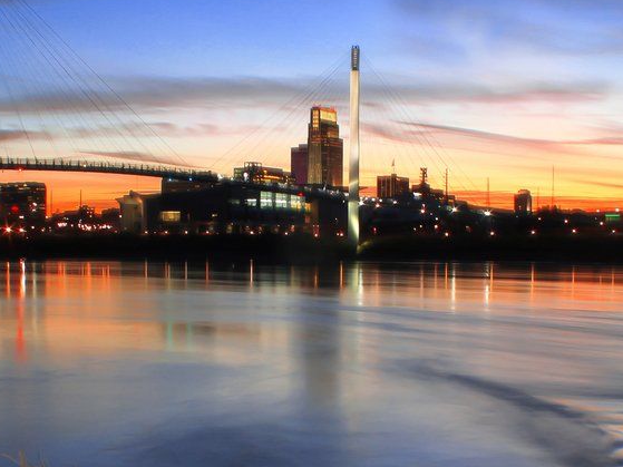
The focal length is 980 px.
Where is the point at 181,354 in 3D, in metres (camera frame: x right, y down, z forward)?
(-2.30, 2.14, 17.29)

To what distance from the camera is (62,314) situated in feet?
86.6

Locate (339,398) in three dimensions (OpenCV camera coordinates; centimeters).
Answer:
(35, 211, 1254)

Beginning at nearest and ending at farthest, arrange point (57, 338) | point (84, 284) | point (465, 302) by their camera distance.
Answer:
point (57, 338) → point (465, 302) → point (84, 284)

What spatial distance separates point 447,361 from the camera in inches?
655

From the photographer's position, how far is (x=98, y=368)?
15.4 meters

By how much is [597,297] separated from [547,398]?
23904 mm

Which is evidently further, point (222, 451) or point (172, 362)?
point (172, 362)

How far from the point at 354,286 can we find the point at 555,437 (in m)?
33.2

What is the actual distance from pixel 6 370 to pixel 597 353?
33.3ft

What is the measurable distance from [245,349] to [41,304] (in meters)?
14.3

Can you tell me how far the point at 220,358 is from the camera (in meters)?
16.7

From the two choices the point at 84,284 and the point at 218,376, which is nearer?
the point at 218,376

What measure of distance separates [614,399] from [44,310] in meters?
19.3

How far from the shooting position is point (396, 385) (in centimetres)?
1382

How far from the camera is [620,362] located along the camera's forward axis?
1632 centimetres

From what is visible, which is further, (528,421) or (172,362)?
(172,362)

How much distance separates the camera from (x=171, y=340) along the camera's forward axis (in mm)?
19715

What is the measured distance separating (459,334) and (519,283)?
25.1 meters

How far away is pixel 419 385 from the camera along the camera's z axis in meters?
13.9

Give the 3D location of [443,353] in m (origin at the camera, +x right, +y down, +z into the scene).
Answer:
(2.37, 2.18, 17.81)

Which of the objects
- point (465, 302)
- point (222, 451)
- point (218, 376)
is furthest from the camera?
point (465, 302)

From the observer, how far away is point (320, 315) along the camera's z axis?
2652cm
